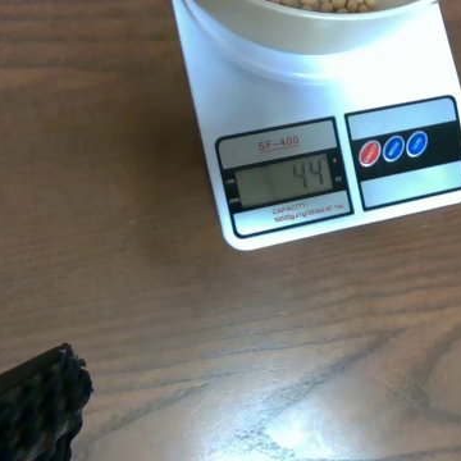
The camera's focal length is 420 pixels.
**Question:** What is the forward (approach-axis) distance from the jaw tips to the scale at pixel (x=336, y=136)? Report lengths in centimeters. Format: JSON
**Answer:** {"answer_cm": 15.8}

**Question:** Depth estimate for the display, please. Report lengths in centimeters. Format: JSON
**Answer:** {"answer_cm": 22.5}

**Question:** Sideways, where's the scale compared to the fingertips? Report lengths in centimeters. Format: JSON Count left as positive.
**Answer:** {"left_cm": -2.8}

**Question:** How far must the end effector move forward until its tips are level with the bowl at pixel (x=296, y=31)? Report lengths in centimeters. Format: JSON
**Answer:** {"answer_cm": 11.2}

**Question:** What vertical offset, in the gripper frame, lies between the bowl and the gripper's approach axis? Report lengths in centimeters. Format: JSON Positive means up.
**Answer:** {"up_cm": 7.1}

